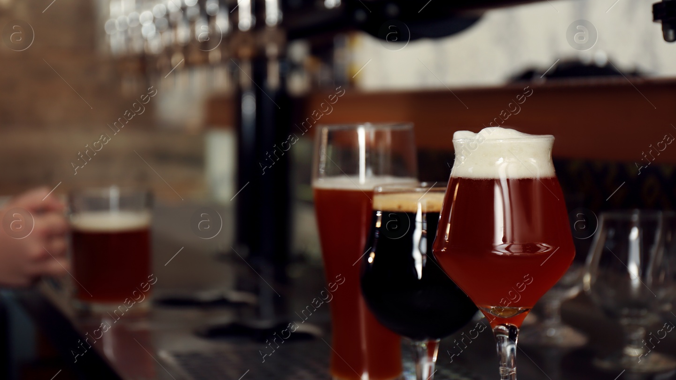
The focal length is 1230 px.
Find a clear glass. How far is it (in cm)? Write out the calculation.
Pixel: (111, 246)
Opposite edges: (109, 188), (114, 306)
Size in pixels = √((114 - 109)² + (306 - 188)²) = 118 px
Actual size ≈ 12.6 cm
Distance from the camera = focal length · actual size / size in pixels = 1230 · 12.6 / 118 = 131.3 cm
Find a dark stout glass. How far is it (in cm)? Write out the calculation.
Pixel: (411, 269)
Opposite edges: (390, 189), (427, 338)
Size in pixels = √((427 - 390)² + (338 - 189)²) = 154 px
Actual size ≈ 11.7 cm
Distance from the camera = focal length · actual size / size in pixels = 1230 · 11.7 / 154 = 93.4 cm
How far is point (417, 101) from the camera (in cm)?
141.2
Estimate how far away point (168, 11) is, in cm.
173.6
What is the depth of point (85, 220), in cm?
131.2
